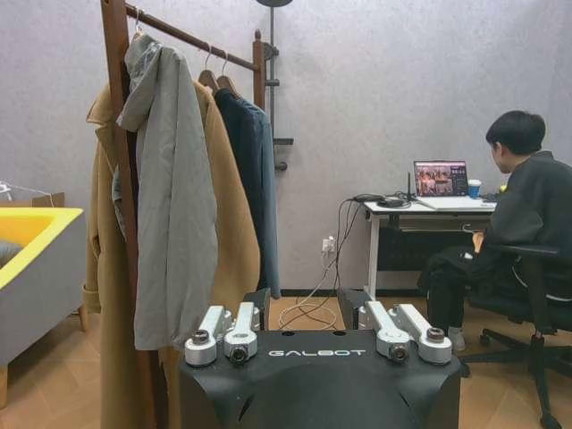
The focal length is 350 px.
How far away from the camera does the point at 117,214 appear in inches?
34.69

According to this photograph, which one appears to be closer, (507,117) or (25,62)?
(507,117)

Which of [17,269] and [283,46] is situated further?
[283,46]

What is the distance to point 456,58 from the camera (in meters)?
2.250

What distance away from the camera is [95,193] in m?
0.875

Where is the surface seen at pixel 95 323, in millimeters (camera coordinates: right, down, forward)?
(-1189, 645, 2150)

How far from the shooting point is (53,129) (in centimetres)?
235.6

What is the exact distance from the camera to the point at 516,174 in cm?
137.9

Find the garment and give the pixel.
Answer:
(261, 171)

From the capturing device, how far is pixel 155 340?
0.768 metres

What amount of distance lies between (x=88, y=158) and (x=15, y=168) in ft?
1.790

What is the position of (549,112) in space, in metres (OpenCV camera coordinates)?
(1.714, -0.704, 2.294)

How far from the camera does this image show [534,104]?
2.301 meters

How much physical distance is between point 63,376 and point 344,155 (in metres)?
2.014

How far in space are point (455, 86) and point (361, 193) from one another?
3.014 feet

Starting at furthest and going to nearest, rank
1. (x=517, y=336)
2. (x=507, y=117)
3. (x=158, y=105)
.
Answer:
(x=517, y=336)
(x=507, y=117)
(x=158, y=105)

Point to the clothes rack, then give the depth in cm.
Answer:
[117, 63], 80.0 cm

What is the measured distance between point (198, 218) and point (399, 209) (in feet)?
4.836

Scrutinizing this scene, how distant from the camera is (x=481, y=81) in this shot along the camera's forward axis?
7.473ft
